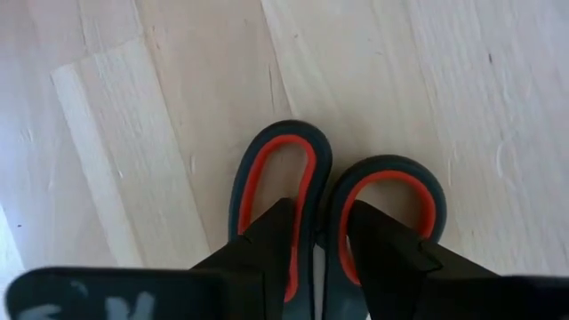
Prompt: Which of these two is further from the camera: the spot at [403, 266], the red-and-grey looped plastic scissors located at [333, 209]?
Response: the red-and-grey looped plastic scissors located at [333, 209]

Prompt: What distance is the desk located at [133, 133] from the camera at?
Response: about 8.9 cm

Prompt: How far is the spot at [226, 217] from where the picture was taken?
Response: about 9.1 cm

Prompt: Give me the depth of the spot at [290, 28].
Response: about 8.0 cm

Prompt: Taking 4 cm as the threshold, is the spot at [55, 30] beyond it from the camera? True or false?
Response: true

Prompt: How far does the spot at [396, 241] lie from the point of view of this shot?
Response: about 7.1 cm

